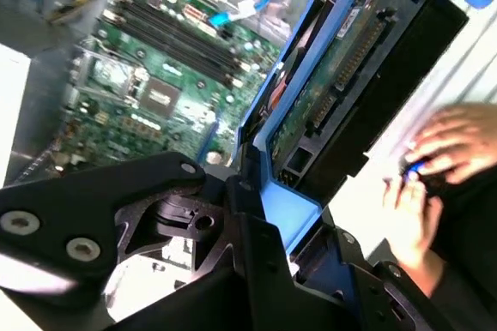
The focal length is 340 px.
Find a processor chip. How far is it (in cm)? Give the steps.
Pixel: (160, 98)
Edge pixels: (144, 91), (175, 104)
Size in the image = sqrt((175 - 144)^2 + (104 - 91)^2) = 34 px
True size ≈ 3.9 cm
Depth = focal length * true size / size in the image = 340 * 3.9 / 34 = 39.0 cm
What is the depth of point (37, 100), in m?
0.304
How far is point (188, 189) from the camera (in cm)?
10.4
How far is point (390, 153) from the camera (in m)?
0.517
